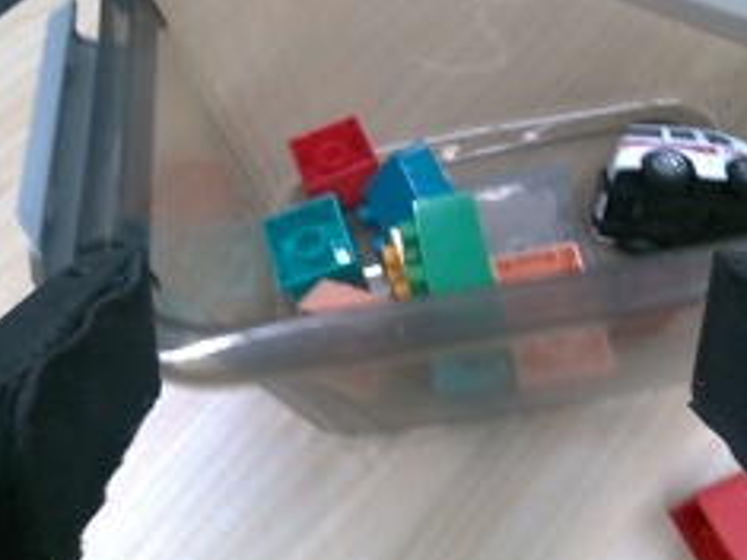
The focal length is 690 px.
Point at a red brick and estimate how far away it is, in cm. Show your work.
Position in the image: (338, 157)
Opposite edges: (300, 180), (372, 154)
Size in pixels = √((372 - 300)² + (180 - 154)²) = 77 px
Actual size ≈ 3.2 cm
Distance = focal length · actual size / size in pixels = 690 · 3.2 / 77 = 28.7 cm
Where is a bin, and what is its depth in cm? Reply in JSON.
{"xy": [138, 77], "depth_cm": 19.0}
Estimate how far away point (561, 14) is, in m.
0.343
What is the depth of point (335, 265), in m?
0.263
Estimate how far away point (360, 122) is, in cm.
32.2
